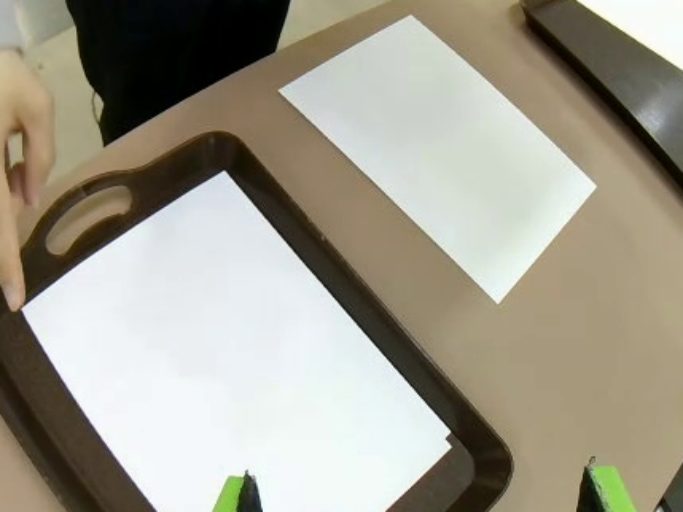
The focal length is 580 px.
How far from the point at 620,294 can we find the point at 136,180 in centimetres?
48.5

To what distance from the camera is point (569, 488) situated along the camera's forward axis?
0.455m

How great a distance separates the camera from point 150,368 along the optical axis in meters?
0.420

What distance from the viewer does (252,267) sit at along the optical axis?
0.471 meters

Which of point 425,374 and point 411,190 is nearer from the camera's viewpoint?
point 425,374

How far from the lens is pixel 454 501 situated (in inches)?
16.82

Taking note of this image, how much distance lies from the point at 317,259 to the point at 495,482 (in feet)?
0.770

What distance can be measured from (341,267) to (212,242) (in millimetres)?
110

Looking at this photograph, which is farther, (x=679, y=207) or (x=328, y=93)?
(x=679, y=207)

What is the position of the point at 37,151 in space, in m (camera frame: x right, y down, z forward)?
(-0.200, -0.070, 0.337)

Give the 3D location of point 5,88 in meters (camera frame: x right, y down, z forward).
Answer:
(-0.211, -0.107, 0.307)

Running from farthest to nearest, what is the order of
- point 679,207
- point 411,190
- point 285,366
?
point 679,207 > point 411,190 > point 285,366

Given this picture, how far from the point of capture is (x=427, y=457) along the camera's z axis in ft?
1.442

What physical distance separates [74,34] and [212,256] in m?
1.585

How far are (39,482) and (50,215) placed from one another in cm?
20.7

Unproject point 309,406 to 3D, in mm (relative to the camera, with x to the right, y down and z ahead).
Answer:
(-26, 116, 436)

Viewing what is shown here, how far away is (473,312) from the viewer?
1.652ft

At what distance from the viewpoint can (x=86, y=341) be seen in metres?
0.416

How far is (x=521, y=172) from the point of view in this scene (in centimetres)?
58.3

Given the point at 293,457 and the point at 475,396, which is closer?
the point at 293,457

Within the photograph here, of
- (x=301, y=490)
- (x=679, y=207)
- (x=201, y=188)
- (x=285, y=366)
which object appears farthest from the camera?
(x=679, y=207)

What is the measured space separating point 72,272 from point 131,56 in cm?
37.3

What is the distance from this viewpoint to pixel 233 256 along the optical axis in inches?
18.57
